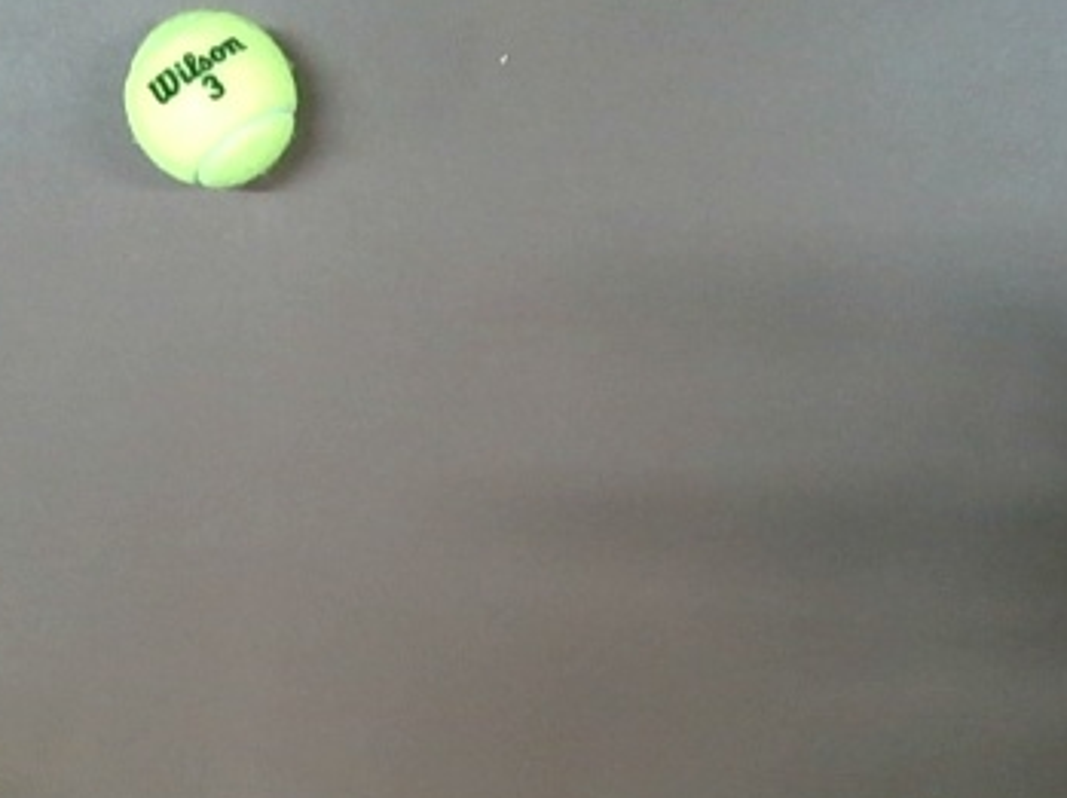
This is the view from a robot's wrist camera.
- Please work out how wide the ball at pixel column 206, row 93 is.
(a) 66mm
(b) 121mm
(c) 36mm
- a
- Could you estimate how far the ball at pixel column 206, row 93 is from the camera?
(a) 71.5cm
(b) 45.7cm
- b
